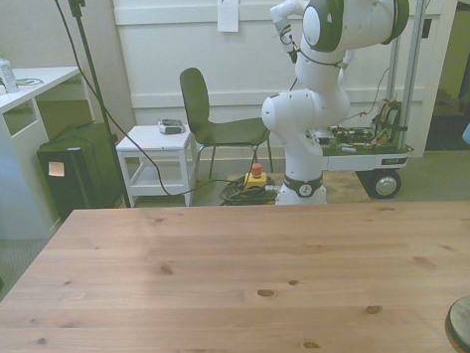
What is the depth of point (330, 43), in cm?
75.6
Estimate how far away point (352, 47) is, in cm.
78.4
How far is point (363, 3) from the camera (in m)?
0.722
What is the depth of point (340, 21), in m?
0.724
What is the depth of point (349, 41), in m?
0.761
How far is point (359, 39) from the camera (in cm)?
76.1
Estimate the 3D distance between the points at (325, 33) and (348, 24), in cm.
4.5
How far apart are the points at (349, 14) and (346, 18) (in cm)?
0.9
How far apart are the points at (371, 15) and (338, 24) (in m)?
0.068
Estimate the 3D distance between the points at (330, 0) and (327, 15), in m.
0.025
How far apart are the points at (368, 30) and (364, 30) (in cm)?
0.9
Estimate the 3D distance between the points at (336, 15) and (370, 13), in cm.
7.0
